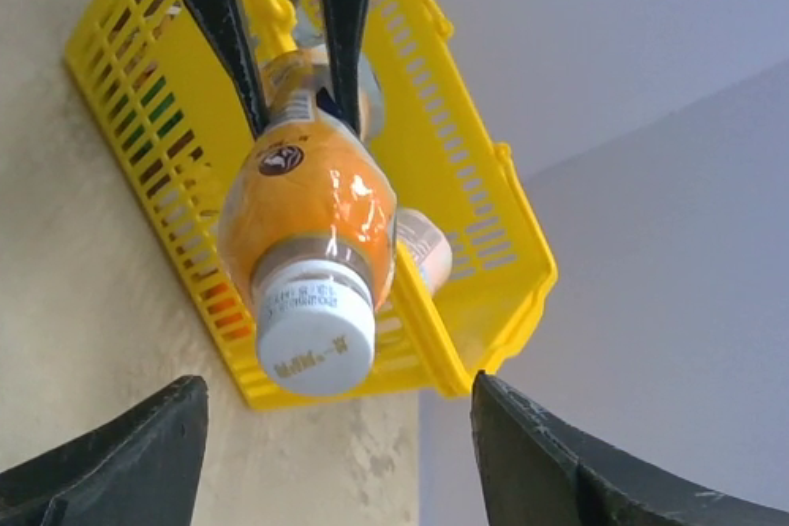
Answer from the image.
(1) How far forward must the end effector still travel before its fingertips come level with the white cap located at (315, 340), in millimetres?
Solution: ~14 millimetres.
